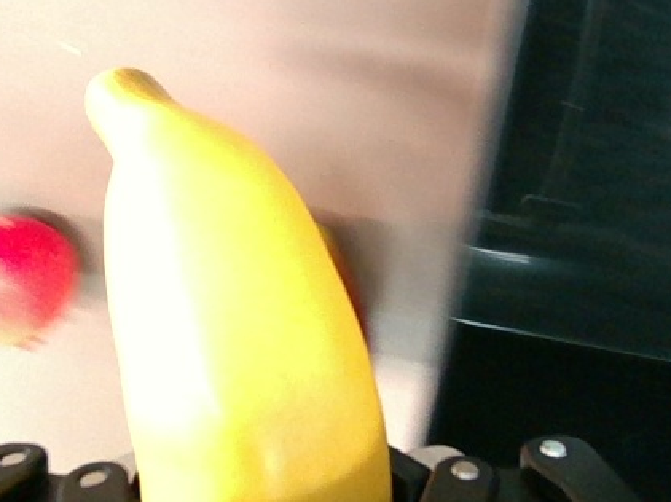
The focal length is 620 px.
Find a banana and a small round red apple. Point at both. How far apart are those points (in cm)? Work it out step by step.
Banana: at (251, 399), depth ≈ 9.1 cm
Small round red apple: at (0, 274), depth ≈ 34.3 cm
Gap in the image plane ≈ 17.7 cm
Depth gap = 34.3 − 9.1 = 25.2 cm
Total distance = √(gap in the image plane² + depth gap²) = √(17.7² + 25.2²) = 30.8 cm
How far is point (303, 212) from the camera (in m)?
0.120
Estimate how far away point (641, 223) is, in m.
0.311
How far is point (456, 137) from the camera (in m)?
0.313
